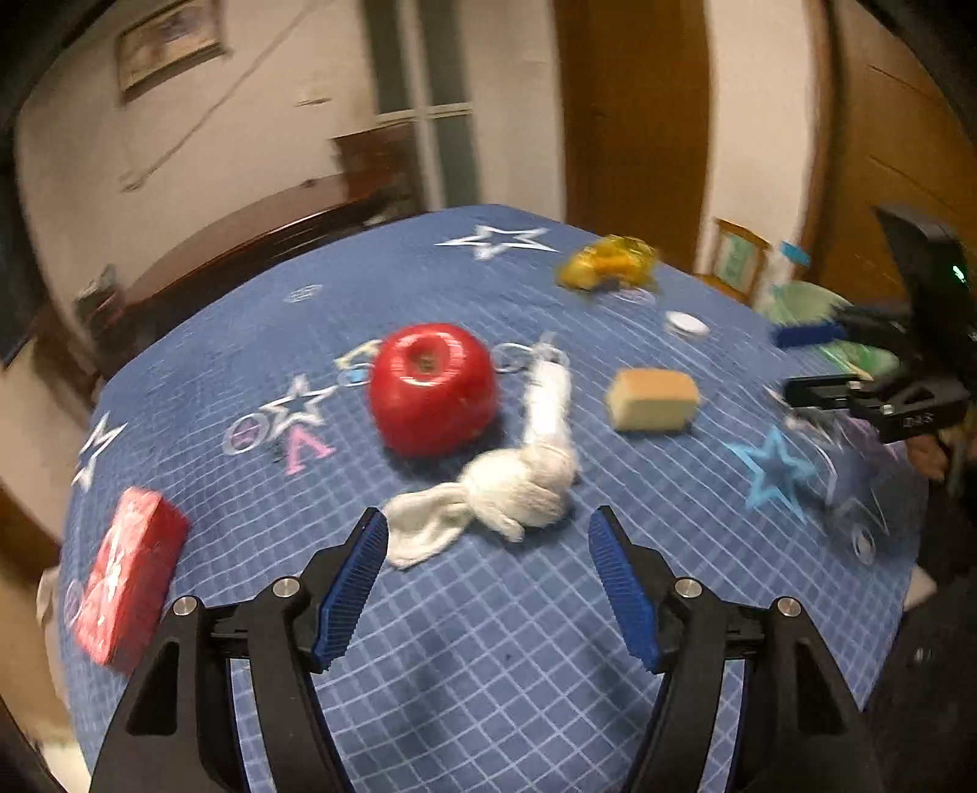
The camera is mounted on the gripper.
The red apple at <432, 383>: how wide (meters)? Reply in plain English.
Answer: Something like 0.071 m.
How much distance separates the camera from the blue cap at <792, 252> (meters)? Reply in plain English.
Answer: 0.901 m or so.
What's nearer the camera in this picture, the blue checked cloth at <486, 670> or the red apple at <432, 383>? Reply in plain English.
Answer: The blue checked cloth is closest.
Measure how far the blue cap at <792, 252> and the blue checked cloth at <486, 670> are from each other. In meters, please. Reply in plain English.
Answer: 1.486 m
